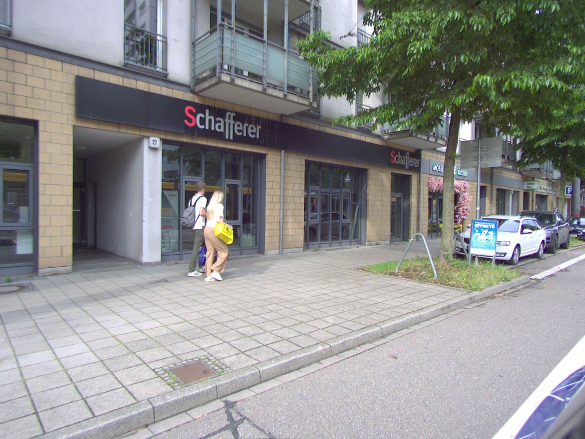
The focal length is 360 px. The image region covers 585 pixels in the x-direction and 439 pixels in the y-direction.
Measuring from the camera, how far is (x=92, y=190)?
12.0 m

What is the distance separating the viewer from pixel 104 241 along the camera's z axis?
10564mm

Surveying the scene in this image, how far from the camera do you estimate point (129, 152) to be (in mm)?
8983

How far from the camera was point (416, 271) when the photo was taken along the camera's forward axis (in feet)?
28.8

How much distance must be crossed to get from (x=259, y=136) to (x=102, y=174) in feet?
16.2

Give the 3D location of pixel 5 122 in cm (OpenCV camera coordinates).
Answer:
(-573, -186, 686)

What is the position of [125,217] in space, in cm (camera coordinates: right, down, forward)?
(-438, -6, 925)

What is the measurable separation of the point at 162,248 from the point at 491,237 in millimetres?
8884

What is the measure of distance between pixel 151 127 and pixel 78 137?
192 centimetres

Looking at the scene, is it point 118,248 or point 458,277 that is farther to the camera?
point 118,248

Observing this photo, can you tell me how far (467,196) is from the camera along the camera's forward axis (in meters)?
21.1

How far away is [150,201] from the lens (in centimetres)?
847

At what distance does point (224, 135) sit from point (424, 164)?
1140 centimetres

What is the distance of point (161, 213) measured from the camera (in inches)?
340

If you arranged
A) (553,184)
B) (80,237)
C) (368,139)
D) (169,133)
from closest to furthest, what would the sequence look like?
(169,133) < (80,237) < (368,139) < (553,184)

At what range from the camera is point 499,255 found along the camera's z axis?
11496 millimetres

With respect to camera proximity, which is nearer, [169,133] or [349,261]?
[169,133]

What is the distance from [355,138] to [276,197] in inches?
171

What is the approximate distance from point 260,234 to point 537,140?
17817mm

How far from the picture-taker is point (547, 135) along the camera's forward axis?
20.2 metres

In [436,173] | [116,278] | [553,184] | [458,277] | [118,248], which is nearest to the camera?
[116,278]

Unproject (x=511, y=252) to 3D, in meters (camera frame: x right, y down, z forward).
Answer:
(6.62, 0.96, 11.49)

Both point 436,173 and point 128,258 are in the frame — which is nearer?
point 128,258
